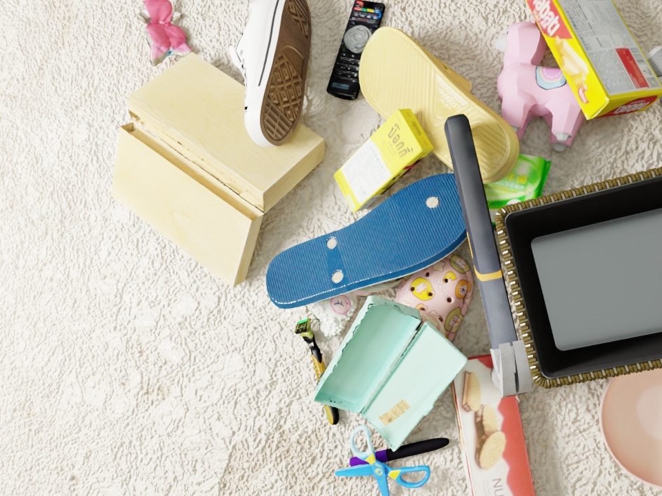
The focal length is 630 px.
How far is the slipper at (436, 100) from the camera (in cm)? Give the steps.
Edges: (363, 52), (513, 166)
Physical span across the view ≈ 23.8 cm
Apparent span = √((513 − 363)² + (166 − 52)²) = 188 px
Distance = focal length × physical span ÷ apparent span = 630 × 23.8 ÷ 188 = 79.8 cm
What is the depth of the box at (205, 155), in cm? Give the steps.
Edges: (127, 98), (280, 199)
Physical span across the view ≈ 25.2 cm
Apparent span = √((280 − 127)² + (199 − 98)²) = 183 px
Distance = focal length × physical span ÷ apparent span = 630 × 25.2 ÷ 183 = 86.8 cm
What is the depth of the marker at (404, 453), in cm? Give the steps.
Edges: (349, 464), (449, 440)
Physical span across the view ≈ 13.1 cm
Apparent span = √((449 − 349)² + (464 − 440)²) = 103 px
Distance = focal length × physical span ÷ apparent span = 630 × 13.1 ÷ 103 = 80.1 cm
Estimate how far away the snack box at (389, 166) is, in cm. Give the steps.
Edges: (342, 193), (420, 125)
Physical span across the view ≈ 13.2 cm
Apparent span = √((420 − 342)² + (193 − 125)²) = 103 px
Distance = focal length × physical span ÷ apparent span = 630 × 13.2 ÷ 103 = 80.7 cm
